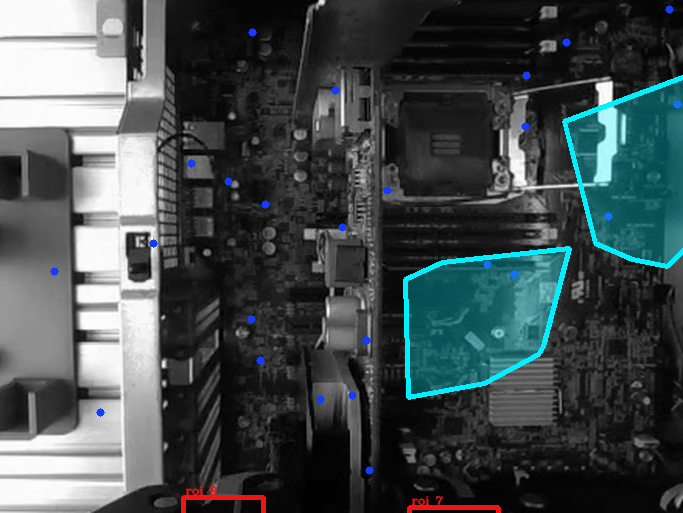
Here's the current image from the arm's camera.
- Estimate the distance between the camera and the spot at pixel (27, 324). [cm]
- About 40.0 centimeters.
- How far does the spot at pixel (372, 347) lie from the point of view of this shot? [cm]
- About 13.7 centimeters.
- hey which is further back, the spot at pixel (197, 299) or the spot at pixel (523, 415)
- The spot at pixel (523, 415).
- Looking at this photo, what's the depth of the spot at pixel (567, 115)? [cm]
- About 40.2 centimeters.
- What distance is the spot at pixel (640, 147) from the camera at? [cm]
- About 40.5 centimeters.
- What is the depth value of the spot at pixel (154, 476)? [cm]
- About 24.5 centimeters.
